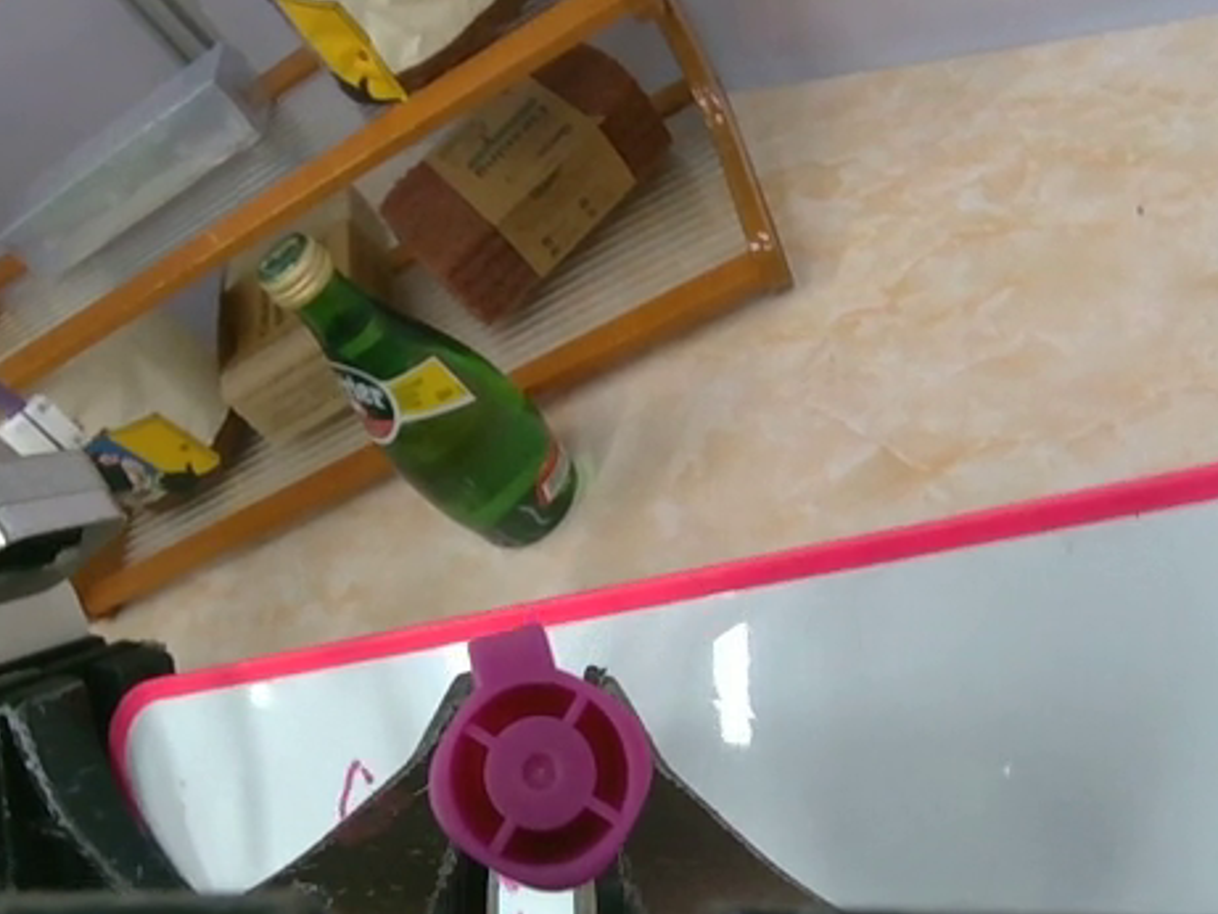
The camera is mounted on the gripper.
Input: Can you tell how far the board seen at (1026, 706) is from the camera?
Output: Looks like 17.6 centimeters.
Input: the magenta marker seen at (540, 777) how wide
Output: Roughly 1.6 centimeters.
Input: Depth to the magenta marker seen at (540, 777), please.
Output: Approximately 7.8 centimeters.
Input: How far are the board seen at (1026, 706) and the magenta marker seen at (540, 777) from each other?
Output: Roughly 12.7 centimeters.
